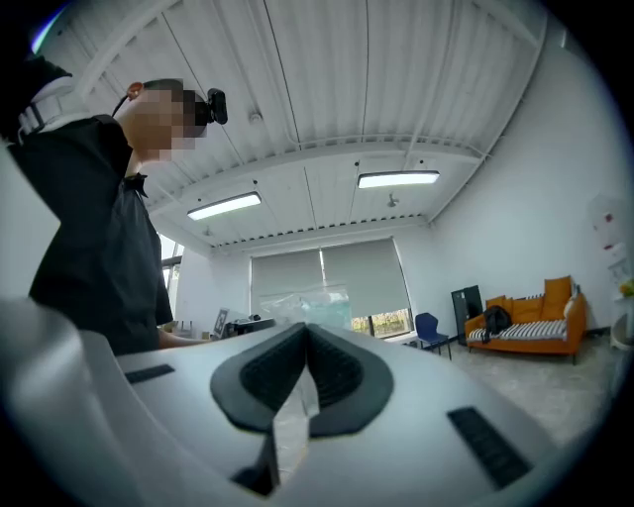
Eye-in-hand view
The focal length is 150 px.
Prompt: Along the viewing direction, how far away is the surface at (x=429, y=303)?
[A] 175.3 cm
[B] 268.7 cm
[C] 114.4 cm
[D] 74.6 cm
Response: B

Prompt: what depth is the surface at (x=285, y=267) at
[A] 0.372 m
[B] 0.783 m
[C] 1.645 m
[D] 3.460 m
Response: D

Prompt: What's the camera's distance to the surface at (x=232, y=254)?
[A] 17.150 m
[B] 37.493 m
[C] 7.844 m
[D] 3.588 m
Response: D

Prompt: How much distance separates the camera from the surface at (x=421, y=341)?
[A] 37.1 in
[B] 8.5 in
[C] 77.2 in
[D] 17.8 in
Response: C

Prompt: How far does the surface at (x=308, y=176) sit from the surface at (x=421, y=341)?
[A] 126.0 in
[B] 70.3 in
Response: A

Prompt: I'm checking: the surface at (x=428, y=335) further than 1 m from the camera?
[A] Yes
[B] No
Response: A

